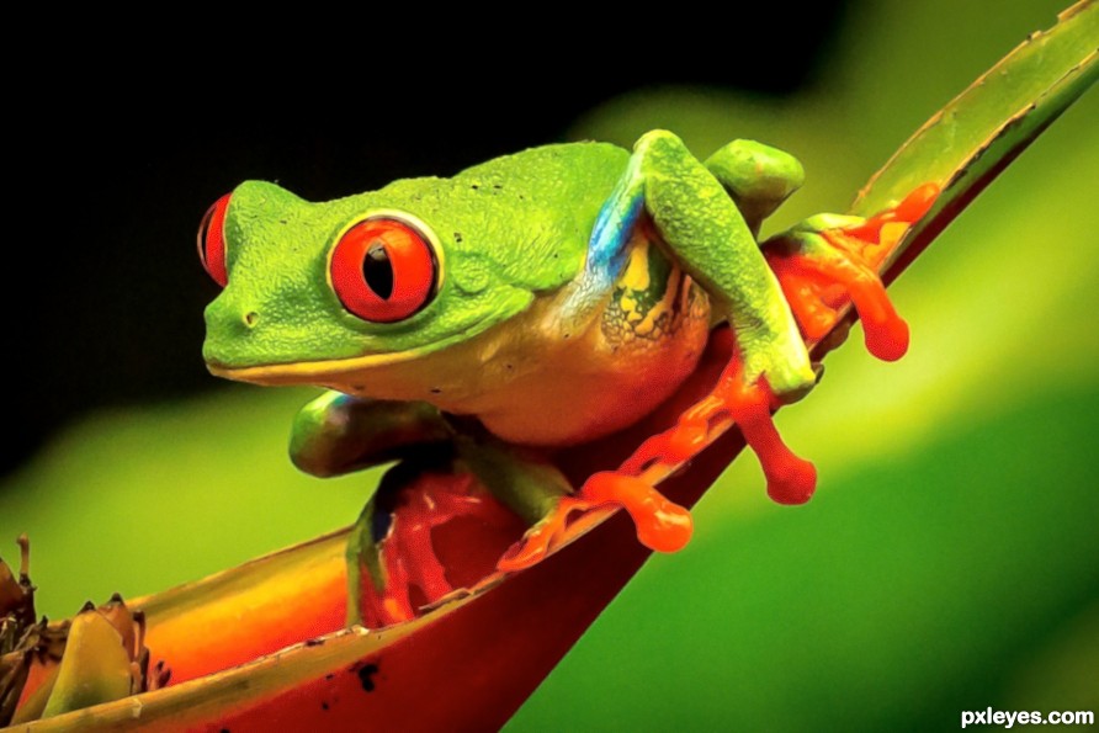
From the camera, how far is the frog located at (539, 318)?
1. 0.409 m
2. 0.123 m
3. 0.068 m
4. 0.224 m
2.
